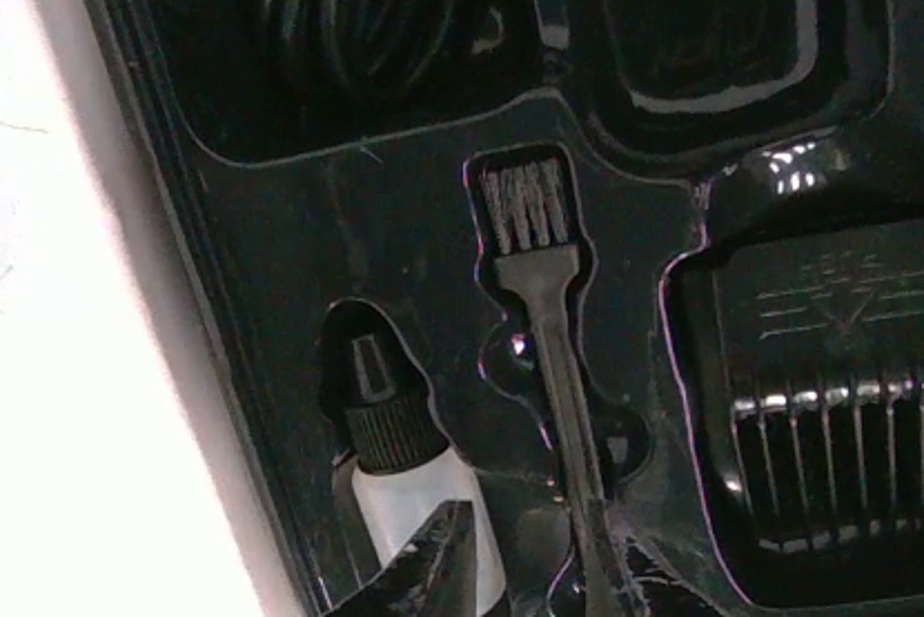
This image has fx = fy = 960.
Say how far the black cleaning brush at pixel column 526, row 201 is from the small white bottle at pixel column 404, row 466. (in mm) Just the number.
48
